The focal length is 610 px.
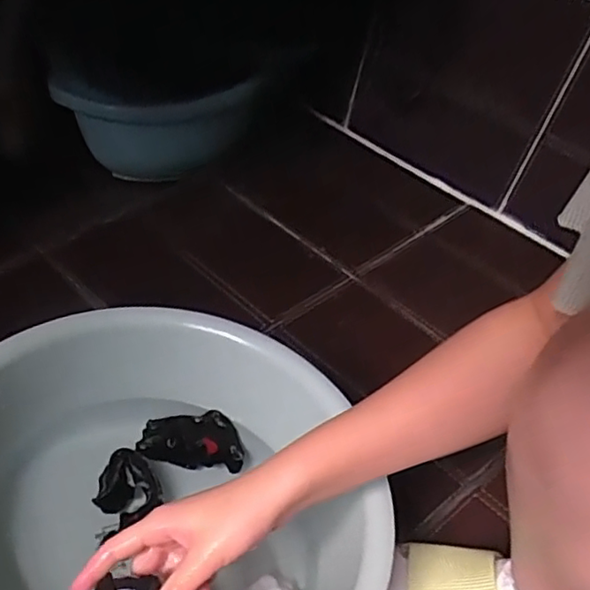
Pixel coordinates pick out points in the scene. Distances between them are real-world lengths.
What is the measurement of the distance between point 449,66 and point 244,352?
66.1 centimetres

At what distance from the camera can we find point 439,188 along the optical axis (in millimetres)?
1064

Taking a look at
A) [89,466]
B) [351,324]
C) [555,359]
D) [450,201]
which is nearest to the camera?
[555,359]

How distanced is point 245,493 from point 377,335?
49.2cm

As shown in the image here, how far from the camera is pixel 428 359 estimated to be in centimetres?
41.7

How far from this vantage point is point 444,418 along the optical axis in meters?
0.385

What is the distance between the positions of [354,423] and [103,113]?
64.7cm

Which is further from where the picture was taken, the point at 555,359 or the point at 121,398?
the point at 121,398

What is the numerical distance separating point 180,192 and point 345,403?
1.835 feet

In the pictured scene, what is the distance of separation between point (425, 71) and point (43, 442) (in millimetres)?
801

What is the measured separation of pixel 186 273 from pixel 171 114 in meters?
0.214

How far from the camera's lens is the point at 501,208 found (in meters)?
1.022

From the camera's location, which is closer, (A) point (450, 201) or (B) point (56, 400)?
(B) point (56, 400)

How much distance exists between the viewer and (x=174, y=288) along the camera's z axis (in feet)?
2.716

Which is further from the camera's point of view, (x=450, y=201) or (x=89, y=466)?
(x=450, y=201)

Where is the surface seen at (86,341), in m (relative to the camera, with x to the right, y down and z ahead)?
(-0.197, 0.044, 0.555)

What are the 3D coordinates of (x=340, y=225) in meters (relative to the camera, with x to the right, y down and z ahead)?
(0.059, -0.089, 0.974)

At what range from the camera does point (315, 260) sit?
2.990 feet

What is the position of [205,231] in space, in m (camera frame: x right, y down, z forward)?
(-0.134, -0.082, 0.908)

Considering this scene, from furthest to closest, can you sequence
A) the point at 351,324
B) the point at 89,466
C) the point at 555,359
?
the point at 351,324, the point at 89,466, the point at 555,359

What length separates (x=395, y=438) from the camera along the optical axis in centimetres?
37.9

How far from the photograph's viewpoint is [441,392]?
1.280ft

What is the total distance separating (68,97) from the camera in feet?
2.848
